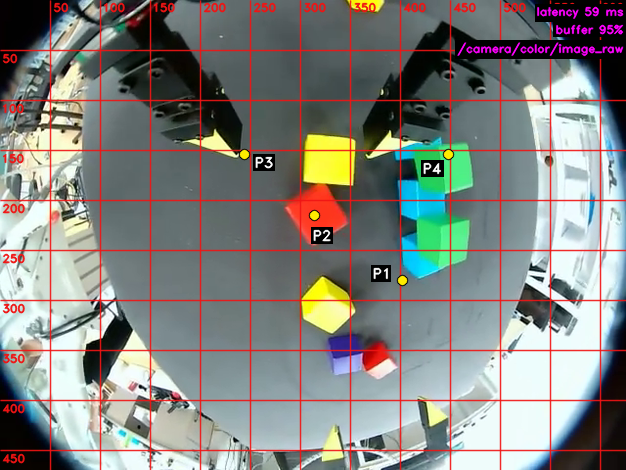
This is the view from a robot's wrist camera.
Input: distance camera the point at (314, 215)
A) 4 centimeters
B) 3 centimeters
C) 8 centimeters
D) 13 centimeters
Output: D)
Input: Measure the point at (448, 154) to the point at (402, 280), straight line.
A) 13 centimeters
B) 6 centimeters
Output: A)
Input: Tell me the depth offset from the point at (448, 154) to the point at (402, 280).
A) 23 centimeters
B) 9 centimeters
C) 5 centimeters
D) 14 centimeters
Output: B)
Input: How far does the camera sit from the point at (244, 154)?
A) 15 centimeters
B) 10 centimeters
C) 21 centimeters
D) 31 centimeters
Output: A)
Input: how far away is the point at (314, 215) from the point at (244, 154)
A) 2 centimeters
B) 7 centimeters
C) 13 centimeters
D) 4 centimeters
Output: B)
